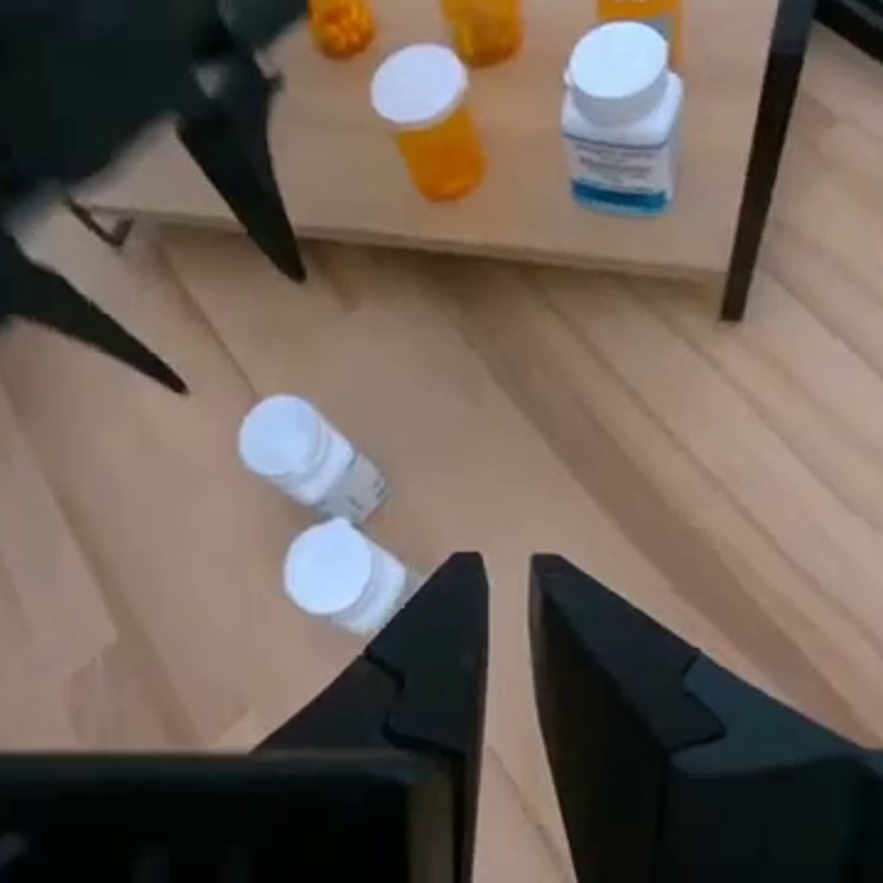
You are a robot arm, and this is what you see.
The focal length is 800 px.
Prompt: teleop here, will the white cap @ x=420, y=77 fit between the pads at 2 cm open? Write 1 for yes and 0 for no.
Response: 0

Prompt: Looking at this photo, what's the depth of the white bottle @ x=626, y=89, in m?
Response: The camera is 0.318 m from the white bottle @ x=626, y=89.

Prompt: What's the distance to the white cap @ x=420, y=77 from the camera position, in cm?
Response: It's 37.0 cm away.

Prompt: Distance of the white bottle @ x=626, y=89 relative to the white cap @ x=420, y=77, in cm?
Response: It comes to 10.2 cm.

